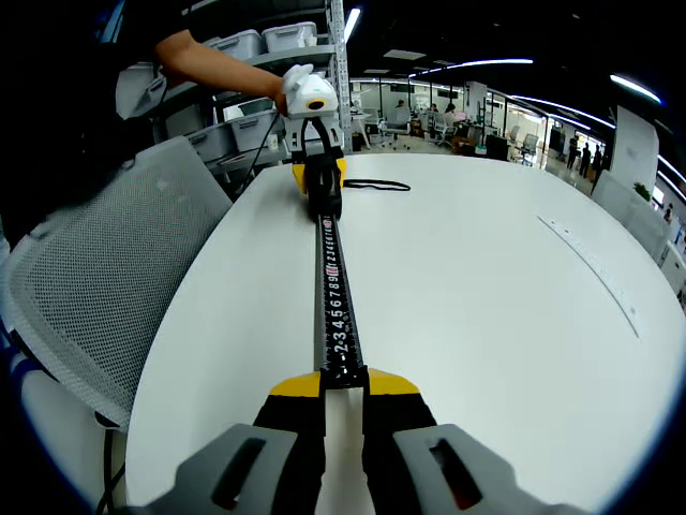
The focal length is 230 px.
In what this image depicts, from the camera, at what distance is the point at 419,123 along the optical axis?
4.62 m

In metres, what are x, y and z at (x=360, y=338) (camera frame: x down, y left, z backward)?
(0.055, -0.011, -0.164)

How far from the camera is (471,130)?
355.7cm

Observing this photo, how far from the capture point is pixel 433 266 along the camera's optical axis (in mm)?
221

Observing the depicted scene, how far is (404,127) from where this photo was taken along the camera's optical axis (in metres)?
4.11

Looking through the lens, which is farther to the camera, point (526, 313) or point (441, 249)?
point (441, 249)

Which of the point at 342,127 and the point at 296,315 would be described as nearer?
the point at 296,315

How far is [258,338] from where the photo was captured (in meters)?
0.17

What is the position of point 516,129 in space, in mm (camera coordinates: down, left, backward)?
(-3121, -3878, -3375)

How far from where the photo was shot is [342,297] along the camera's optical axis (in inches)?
6.94

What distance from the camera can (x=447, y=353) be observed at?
146 millimetres

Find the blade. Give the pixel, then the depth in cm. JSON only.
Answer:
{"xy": [334, 290], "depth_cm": 18.4}

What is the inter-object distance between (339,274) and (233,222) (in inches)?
9.46

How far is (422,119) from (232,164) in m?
5.23

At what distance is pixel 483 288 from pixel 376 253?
11.9 cm

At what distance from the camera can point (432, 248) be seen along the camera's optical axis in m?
0.24

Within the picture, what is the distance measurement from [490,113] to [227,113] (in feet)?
18.25

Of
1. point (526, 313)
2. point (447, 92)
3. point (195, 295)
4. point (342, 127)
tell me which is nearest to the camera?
point (526, 313)
